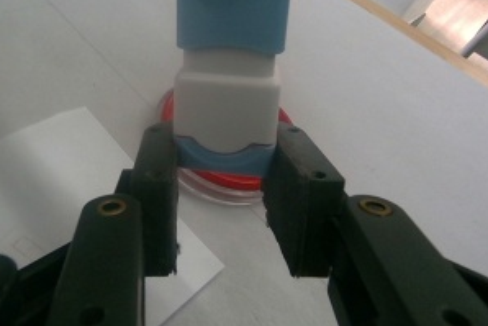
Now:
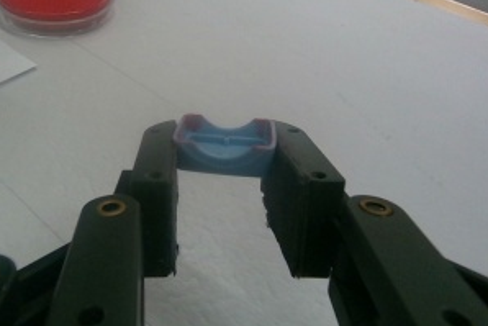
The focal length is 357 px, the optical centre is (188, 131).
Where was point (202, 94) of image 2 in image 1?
out of view
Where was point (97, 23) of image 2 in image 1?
hidden
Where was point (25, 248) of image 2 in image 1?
out of view
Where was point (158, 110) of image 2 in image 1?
out of view
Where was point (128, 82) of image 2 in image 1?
hidden
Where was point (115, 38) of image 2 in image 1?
hidden
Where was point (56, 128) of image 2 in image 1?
out of view
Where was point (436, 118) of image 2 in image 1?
out of view
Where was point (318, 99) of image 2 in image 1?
out of view
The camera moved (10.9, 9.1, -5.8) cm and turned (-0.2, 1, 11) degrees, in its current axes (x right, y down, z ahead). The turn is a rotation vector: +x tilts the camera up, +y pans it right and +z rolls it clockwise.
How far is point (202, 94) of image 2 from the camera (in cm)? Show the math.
Match in image 1: out of view, so can't triangulate
Estimated depth ~ 21.0 cm
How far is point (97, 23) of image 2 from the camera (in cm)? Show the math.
Match in image 1: hidden, so can't triangulate
Estimated depth ~ 24.5 cm
